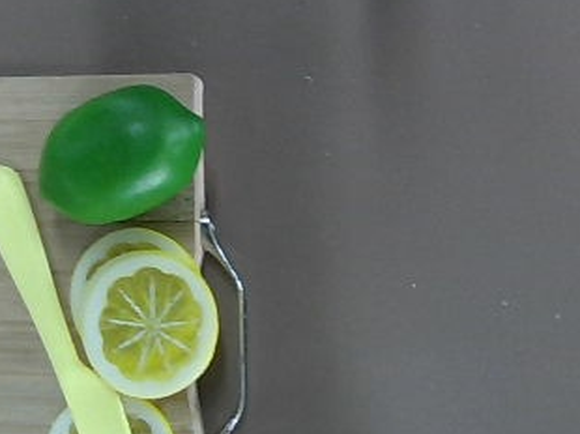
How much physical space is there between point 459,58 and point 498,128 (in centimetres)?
3.5

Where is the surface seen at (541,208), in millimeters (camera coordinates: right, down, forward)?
(108, -4, 379)

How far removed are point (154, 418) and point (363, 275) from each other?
10.9 cm

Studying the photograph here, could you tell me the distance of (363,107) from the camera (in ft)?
1.26

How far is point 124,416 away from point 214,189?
10.4cm

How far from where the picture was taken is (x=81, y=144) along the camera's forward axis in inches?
13.12

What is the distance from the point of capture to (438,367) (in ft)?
1.26

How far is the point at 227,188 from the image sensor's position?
1.280ft

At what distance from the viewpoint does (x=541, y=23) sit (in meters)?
0.38

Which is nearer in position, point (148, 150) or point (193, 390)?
point (148, 150)

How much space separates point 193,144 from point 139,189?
2.8 centimetres

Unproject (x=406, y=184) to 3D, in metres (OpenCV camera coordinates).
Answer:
(0.051, -0.015, 0.384)

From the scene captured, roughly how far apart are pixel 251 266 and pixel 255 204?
28 mm

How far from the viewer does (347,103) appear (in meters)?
0.39

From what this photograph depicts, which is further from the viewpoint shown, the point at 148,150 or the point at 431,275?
the point at 431,275

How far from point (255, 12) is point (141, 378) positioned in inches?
6.61

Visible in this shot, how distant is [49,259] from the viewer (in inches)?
14.95

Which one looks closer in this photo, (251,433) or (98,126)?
(98,126)

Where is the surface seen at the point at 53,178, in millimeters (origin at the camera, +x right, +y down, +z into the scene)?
(-94, -15, 340)

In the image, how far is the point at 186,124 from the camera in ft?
1.12

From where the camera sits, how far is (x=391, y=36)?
38.2 cm
